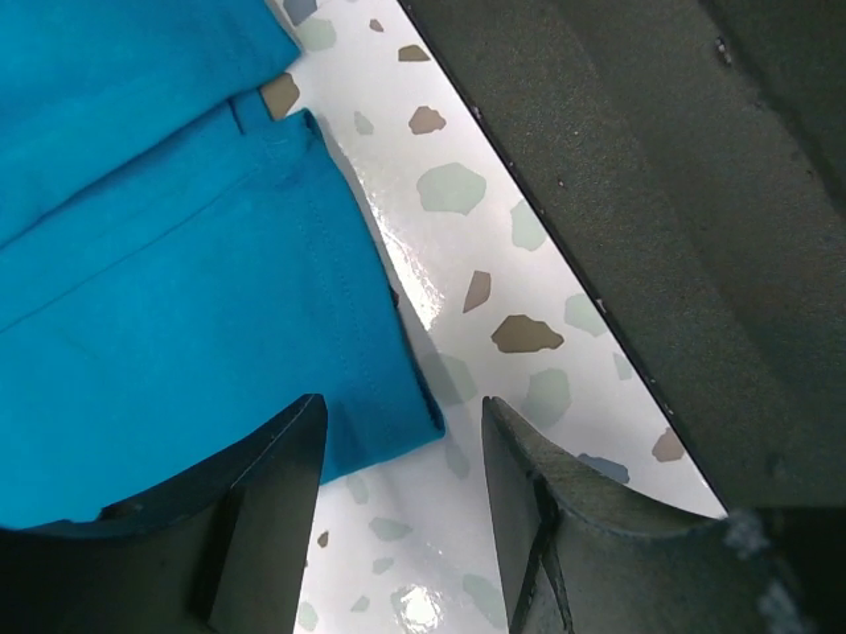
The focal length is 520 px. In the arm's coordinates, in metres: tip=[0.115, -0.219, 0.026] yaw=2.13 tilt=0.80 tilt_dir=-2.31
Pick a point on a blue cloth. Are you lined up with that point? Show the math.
Blue cloth: at (103, 78)
Going straight down, the gripper lands at: (416, 395)
Offset right in the picture ≈ -0.110 m
Offset up in the picture ≈ 0.105 m
Picture right, in the arm's axes = (cos(yaw), sin(yaw)) = (cos(2.13), sin(2.13)) = (-0.531, 0.848)
Picture up, in the arm's axes = (-sin(yaw), cos(yaw)) = (-0.848, -0.531)
Move = offset right × picture right + offset up × picture up = -0.110 × (-0.531, 0.848) + 0.105 × (-0.848, -0.531) = (-0.031, -0.149) m
New position = tip + move = (0.115, -0.219) + (-0.031, -0.149) = (0.084, -0.368) m
Length of the move = √((-0.031)² + (-0.149)²) = 0.152 m
Lined up (within 0.02 m)? 0.152 ≥ 0.02, so no
